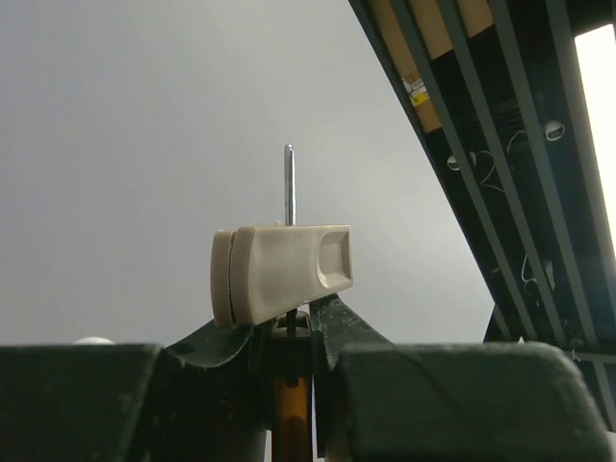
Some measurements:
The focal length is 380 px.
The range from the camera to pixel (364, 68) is 0.617 meters.
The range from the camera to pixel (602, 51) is 1.148 meters.
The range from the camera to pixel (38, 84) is 0.305 meters.
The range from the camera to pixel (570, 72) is 1.231 meters.
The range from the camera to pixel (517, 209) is 1.754 meters.
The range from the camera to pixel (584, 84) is 1.237 meters.
